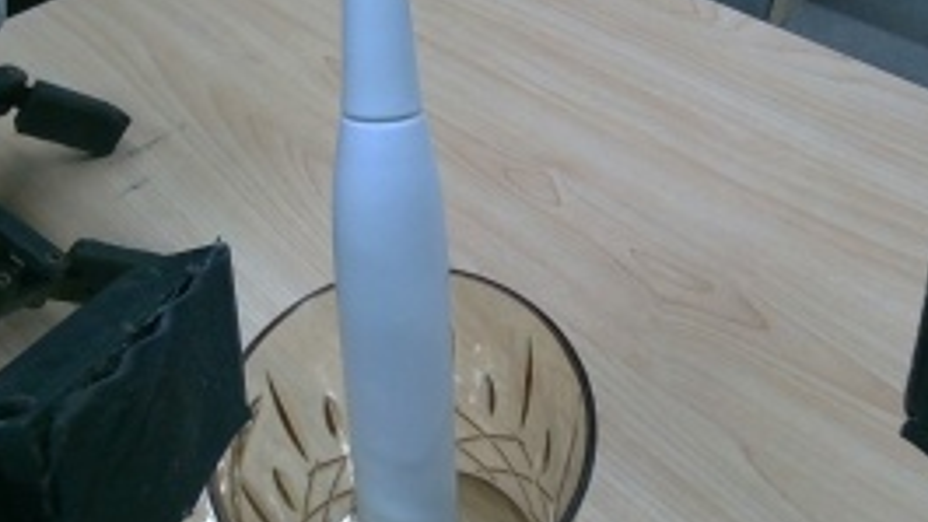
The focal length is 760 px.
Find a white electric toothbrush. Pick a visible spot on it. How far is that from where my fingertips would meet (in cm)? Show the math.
Where the fingertips would meet: pixel (569, 285), depth ≈ 11.2 cm
White electric toothbrush: pixel (390, 204), depth ≈ 14.4 cm
Forward = object depth - fingertip depth = 14.4 - 11.2 = 3.2 cm
Right of the fingertips ≈ -3.1 cm
Down from the fingertips ≈ -1.3 cm
Distance = √(forward² + right² + down²) = √(3.2² + (-3.1)² + (-1.3)²) = 4.6 cm
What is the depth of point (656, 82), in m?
0.38
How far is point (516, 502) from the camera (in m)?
0.24
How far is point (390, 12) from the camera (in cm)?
13.7
